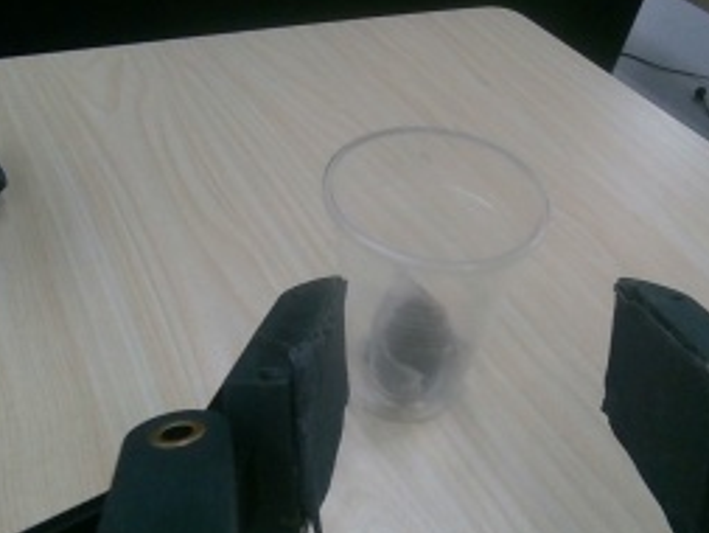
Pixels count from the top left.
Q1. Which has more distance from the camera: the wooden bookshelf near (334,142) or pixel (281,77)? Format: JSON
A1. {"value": null}

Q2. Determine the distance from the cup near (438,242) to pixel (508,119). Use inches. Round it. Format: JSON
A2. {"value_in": 8}

